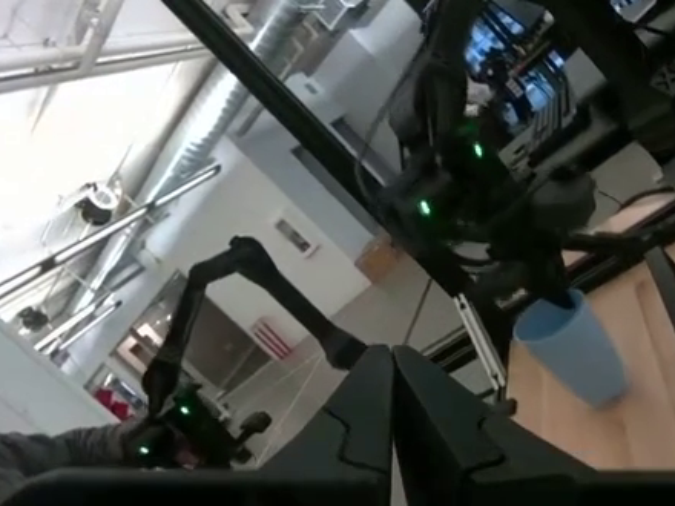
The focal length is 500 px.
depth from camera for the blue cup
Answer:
50.0 cm.
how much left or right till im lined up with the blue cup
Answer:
20.3 cm to the right.
